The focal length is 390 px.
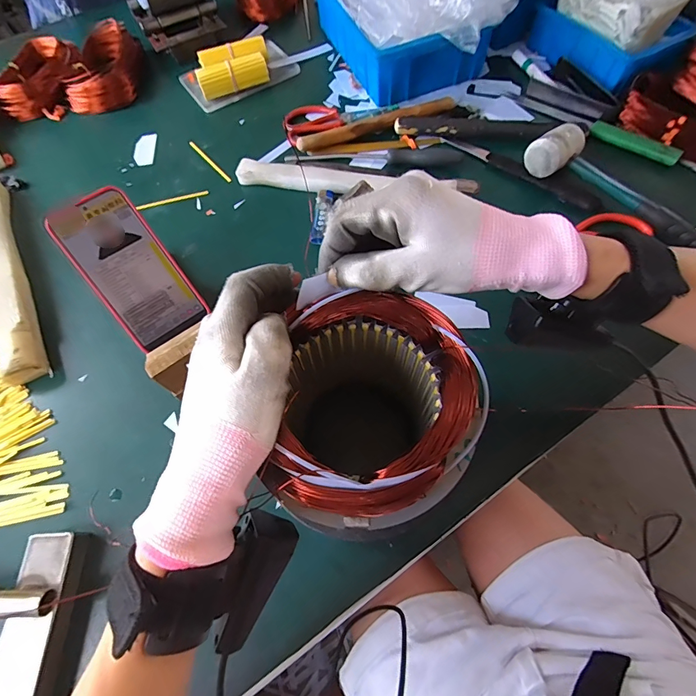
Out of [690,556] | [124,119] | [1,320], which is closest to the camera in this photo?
[1,320]

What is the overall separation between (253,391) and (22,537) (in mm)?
327

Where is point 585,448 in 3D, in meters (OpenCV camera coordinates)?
(0.630, 0.266, 1.025)

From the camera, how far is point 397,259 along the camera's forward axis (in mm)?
227

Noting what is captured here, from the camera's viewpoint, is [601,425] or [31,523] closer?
[31,523]

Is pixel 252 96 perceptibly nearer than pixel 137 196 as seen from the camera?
No

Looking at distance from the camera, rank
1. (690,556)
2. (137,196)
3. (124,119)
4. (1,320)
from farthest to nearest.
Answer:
(690,556), (124,119), (137,196), (1,320)

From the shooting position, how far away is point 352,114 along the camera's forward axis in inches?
23.27

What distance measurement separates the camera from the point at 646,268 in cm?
20.9

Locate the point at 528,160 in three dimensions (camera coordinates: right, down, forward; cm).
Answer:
(23.5, -24.4, 50.3)

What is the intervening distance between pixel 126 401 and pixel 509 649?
490 mm

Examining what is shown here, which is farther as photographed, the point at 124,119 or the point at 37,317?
the point at 124,119

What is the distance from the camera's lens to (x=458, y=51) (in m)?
0.545

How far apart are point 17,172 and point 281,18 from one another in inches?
21.23

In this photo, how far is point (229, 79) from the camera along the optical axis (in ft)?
1.993

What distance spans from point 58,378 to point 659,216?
2.325 ft

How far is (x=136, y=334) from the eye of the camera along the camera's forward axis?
403 mm

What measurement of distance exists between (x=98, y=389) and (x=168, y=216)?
0.250 meters

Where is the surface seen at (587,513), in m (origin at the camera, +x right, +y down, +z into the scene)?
(0.626, 0.431, 1.008)

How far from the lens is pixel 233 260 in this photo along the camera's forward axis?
0.485 m

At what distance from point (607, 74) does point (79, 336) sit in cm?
78.0

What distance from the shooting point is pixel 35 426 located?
40.3 cm

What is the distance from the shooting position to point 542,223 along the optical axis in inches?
8.74
